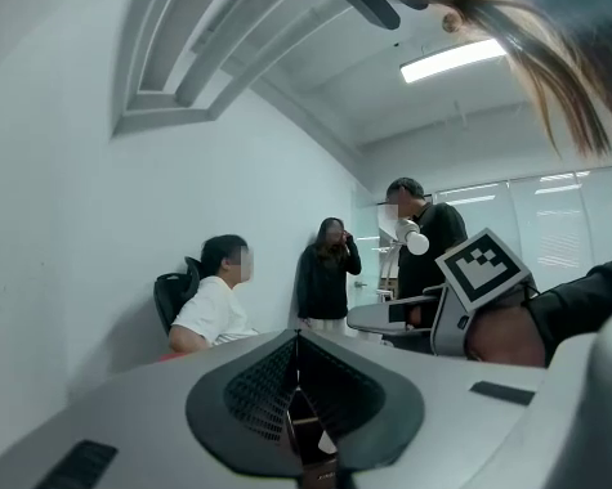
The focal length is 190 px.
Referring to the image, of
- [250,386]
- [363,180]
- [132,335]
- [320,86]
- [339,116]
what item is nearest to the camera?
[250,386]

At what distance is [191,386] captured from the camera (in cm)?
5.2

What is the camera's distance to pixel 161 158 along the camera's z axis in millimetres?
863

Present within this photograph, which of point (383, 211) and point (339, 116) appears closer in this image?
point (339, 116)

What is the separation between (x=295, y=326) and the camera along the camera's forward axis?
62.22 inches

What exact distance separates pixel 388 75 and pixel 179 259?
302.8cm

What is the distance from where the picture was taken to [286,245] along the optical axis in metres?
1.579

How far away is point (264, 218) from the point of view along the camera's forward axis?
1.420m

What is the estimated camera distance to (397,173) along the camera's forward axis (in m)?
3.038

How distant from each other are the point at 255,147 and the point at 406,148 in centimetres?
280.9

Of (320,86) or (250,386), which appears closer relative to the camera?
(250,386)

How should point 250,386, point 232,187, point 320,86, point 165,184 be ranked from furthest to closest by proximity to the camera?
point 320,86, point 232,187, point 165,184, point 250,386

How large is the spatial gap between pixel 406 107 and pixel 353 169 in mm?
1304

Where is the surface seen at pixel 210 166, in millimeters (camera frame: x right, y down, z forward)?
(-601, -494, 1096)

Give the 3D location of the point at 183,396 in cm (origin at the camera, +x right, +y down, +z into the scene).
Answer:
(-3.8, 4.9, 4.6)

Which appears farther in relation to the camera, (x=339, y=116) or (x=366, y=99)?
(x=339, y=116)

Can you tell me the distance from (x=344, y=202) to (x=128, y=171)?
7.253 feet

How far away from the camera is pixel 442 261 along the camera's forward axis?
0.555 feet

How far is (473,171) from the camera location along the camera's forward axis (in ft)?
7.595

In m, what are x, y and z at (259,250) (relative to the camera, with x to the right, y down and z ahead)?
(-0.330, 0.042, 1.358)

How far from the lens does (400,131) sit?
293.0 cm

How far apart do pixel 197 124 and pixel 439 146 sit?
340.2 cm

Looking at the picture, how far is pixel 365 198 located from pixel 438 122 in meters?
1.853
